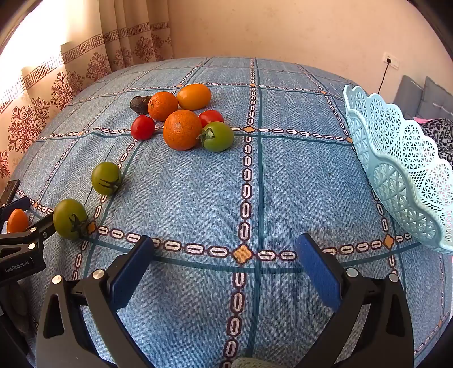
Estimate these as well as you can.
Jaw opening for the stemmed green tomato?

3 cm

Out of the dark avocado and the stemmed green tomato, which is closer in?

the stemmed green tomato

